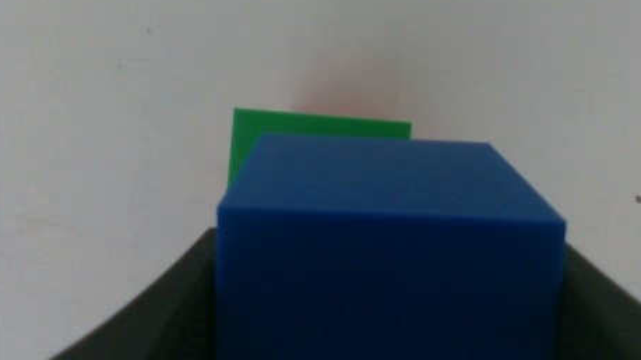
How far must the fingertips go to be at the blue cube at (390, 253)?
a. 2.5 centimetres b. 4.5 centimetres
a. 2.5 centimetres
